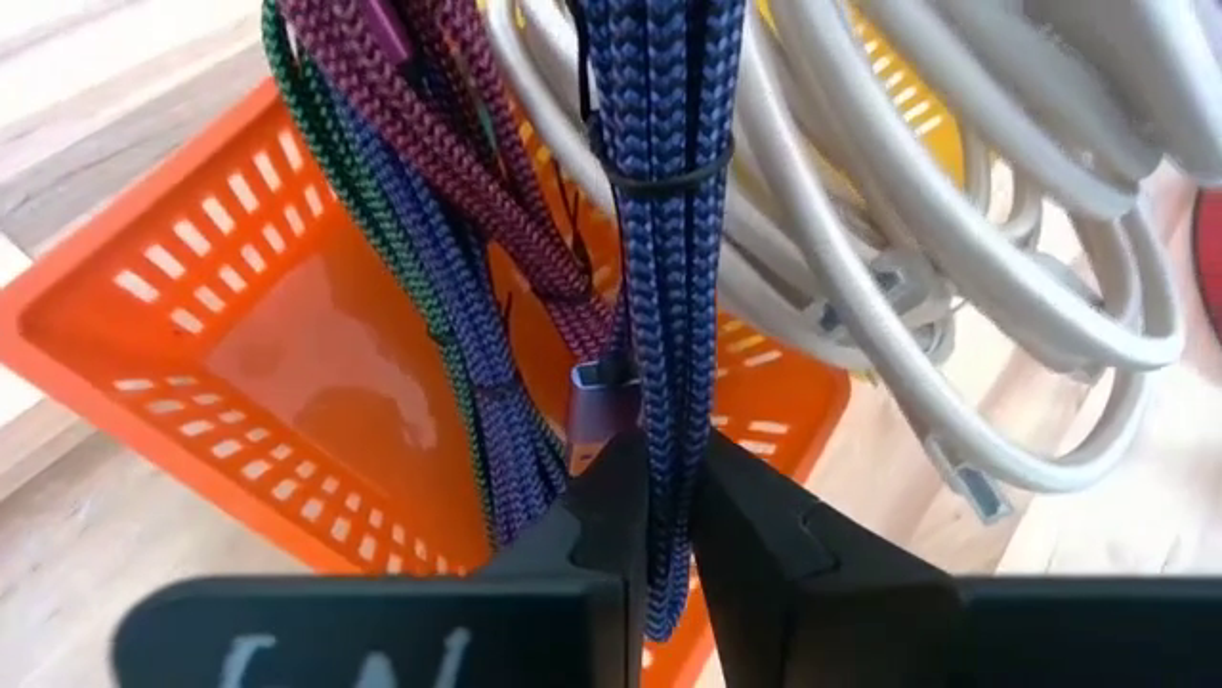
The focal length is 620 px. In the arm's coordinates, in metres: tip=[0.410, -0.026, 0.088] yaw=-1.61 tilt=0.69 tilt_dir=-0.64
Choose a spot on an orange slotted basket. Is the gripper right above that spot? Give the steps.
Orange slotted basket: at (287, 364)
Going straight down, the gripper lands at: (525, 467)
Error right in the image ≈ -0.067 m
Error up in the image ≈ 0.026 m
Image right, in the arm's axes = (cos(yaw), sin(yaw)) = (cos(-1.61), sin(-1.61)) = (-0.039, -0.999)
Image up, in the arm's axes = (-sin(yaw), cos(yaw)) = (0.999, -0.039)
Move = error right × image right + error up × image up = -0.067 × (-0.039, -0.999) + 0.026 × (0.999, -0.039) = (0.029, 0.066) m
Target = tip + move = (0.410, -0.026) + (0.029, 0.066) = (0.439, 0.040) m
Length of the move = √(0.029² + 0.066²) = 0.072 m
Lined up (within 0.02 m)? 0.072 ≥ 0.02, so no
